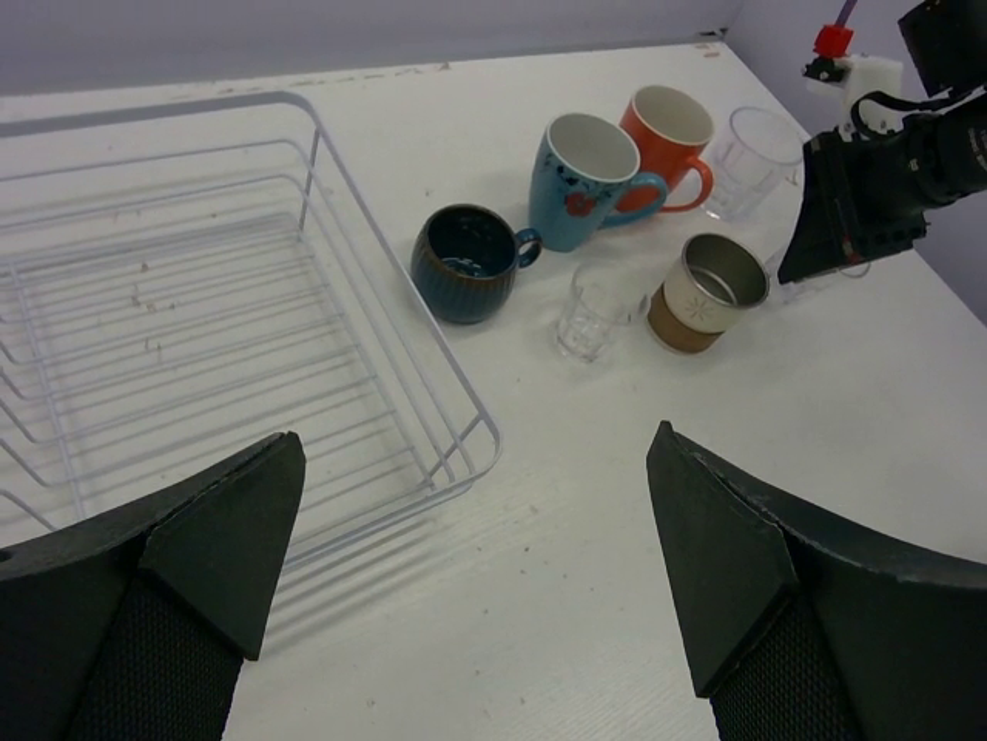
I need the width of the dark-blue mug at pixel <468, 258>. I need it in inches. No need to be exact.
3in
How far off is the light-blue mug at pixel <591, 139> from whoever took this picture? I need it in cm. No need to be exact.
51cm
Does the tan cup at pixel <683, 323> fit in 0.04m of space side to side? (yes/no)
no
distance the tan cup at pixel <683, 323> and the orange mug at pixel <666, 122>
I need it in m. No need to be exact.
0.20m
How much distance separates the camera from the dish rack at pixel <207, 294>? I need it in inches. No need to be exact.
18in
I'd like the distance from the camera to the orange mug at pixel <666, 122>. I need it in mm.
563mm
